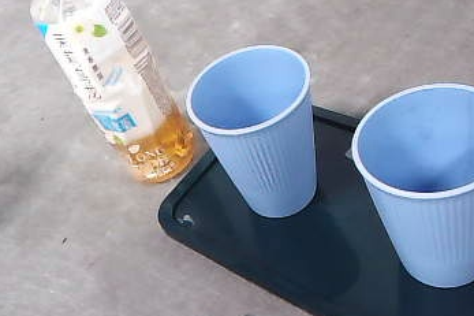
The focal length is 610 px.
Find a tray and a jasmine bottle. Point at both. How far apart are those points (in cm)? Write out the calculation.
Tray: at (379, 263), depth ~ 41.0 cm
Jasmine bottle: at (105, 58), depth ~ 44.1 cm
Offset across the image ~ 23.6 cm
Depth offset = 44.1 - 41.0 = 3.1 cm
Distance = sqrt(offset across the image**2 + depth offset**2) = sqrt(23.6**2 + 3.1**2) = 23.8 cm
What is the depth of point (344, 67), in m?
0.55
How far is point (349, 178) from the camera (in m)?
0.46
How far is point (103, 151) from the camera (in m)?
0.58
